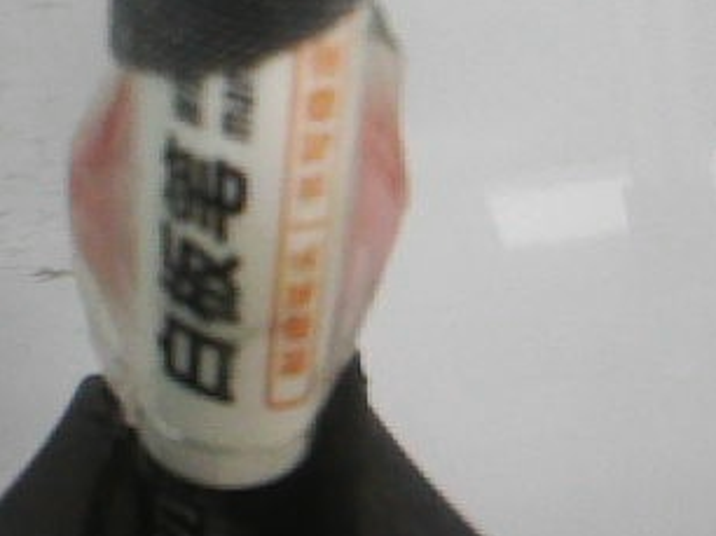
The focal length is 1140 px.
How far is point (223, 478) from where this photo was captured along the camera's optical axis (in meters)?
0.097

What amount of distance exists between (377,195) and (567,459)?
18.2 centimetres

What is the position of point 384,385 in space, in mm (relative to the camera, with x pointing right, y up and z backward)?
(5, -25, -246)

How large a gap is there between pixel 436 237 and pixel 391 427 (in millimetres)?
50

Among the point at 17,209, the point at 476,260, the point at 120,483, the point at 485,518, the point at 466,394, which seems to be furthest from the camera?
the point at 485,518

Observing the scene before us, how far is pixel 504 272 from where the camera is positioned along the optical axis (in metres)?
0.234

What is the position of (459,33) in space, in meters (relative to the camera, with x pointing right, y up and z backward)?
(0.017, 0.040, -0.199)

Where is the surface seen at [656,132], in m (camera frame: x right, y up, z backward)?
(0.055, 0.025, -0.220)

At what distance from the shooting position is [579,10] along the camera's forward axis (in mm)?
200

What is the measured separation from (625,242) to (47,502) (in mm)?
164

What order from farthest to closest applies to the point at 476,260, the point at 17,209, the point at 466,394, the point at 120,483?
the point at 466,394, the point at 476,260, the point at 17,209, the point at 120,483

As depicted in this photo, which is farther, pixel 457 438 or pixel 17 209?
pixel 457 438

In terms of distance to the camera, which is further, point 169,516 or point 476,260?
point 476,260

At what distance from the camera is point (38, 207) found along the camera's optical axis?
20.4 cm

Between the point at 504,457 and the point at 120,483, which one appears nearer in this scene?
the point at 120,483

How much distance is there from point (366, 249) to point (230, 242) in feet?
0.064

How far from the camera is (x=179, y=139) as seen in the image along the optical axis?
0.262 ft

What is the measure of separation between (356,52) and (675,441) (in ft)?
0.697

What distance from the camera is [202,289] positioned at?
86 millimetres

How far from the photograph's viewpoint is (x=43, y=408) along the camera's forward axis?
0.232m

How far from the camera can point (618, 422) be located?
0.873 feet

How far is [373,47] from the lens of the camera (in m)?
0.191
